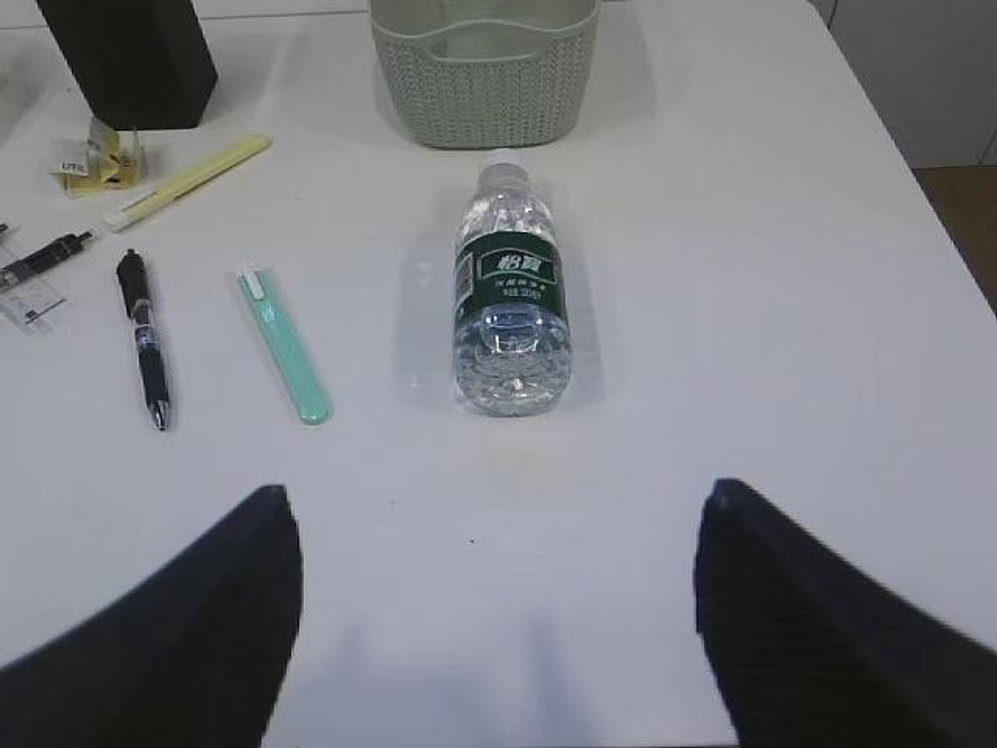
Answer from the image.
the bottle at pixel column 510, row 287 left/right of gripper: right
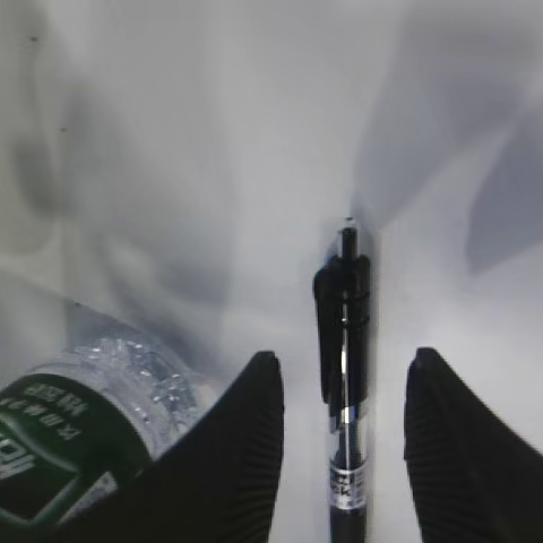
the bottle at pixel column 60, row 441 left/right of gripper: left
